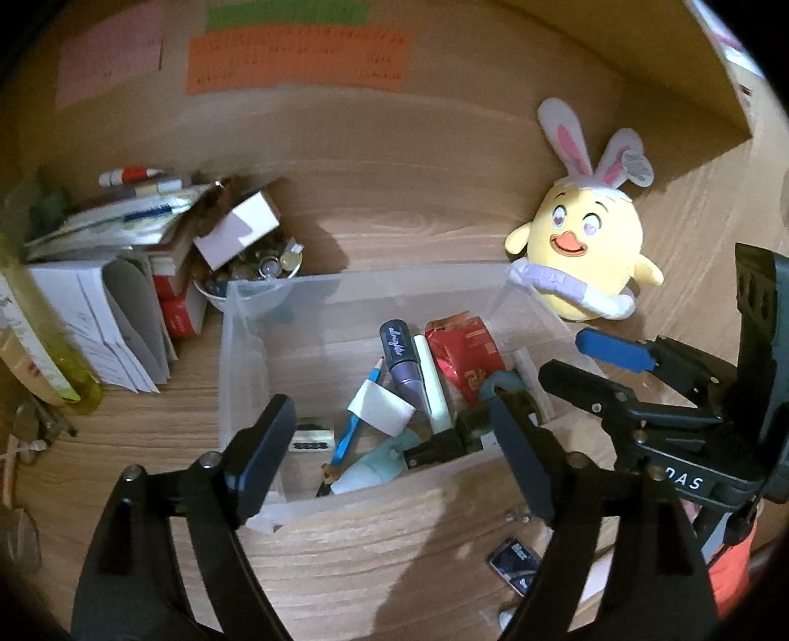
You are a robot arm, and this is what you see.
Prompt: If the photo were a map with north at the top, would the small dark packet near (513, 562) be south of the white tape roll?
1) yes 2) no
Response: 1

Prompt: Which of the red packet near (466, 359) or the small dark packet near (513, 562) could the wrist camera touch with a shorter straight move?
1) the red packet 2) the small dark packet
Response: 2

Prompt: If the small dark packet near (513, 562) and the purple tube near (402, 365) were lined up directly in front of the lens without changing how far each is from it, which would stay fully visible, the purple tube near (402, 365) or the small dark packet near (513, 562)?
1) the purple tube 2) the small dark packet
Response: 2

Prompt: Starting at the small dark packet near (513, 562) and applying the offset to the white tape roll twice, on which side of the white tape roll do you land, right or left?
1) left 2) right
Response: 1

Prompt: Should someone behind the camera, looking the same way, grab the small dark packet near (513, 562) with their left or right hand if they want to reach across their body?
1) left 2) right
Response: 1

